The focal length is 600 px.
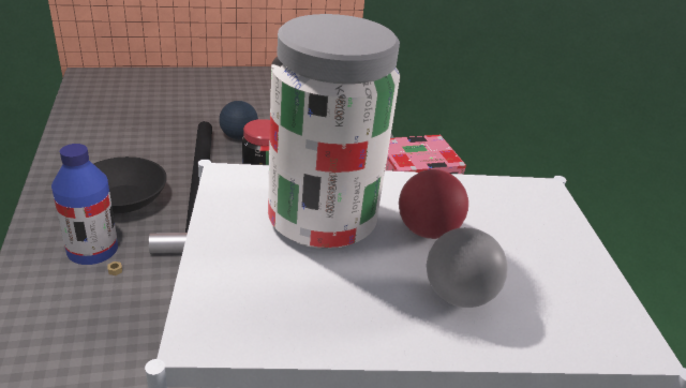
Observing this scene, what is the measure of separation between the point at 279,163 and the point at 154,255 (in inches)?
19.54

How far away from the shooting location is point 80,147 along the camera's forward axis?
0.692 meters

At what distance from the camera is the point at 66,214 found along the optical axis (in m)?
0.701

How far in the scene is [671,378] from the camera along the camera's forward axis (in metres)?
0.304

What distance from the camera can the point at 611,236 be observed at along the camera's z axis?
2.261 meters

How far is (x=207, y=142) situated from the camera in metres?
0.973

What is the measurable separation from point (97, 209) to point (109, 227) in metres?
0.039

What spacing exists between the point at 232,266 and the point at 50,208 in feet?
1.982

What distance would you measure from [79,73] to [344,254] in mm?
1030

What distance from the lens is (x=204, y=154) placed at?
3.074 feet

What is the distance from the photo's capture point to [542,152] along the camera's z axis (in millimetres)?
2751

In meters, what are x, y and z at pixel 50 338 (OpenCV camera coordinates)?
(-0.320, 0.158, 0.646)

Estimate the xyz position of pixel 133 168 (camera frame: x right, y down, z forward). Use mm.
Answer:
(-316, -38, 893)

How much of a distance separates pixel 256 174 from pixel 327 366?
17.1cm

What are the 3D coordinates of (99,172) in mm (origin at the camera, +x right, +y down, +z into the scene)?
(-293, -26, 711)

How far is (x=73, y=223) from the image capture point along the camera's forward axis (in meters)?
0.707

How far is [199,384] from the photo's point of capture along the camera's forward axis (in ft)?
0.934
